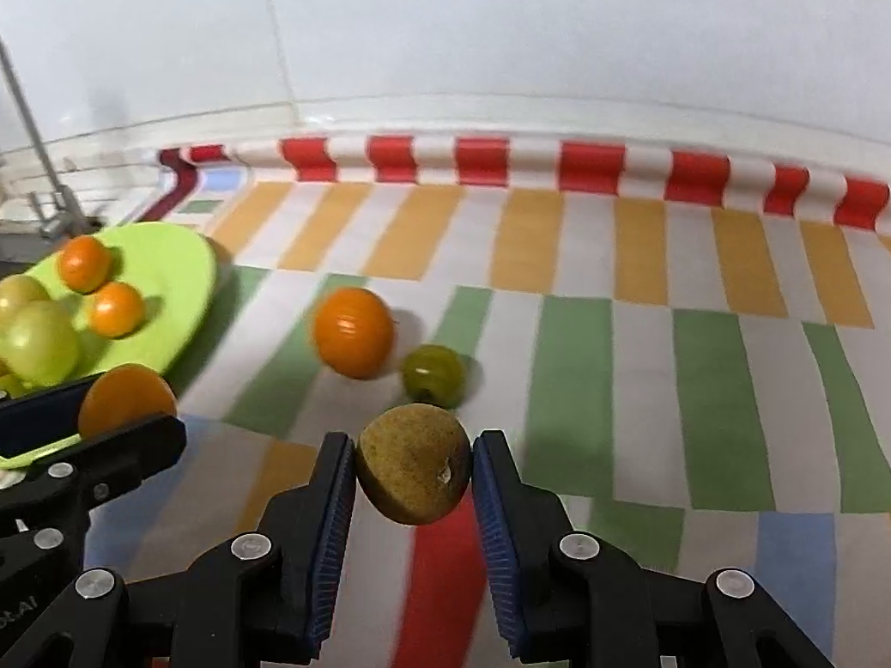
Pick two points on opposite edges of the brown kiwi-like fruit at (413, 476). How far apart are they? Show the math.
Actual size ≈ 2.8 cm
Endpoints: (413, 403), (413, 525)
Apparent size = 525 - 403 = 122 px
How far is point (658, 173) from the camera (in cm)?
31.6
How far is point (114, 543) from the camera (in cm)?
18.8
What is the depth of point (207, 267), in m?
0.304
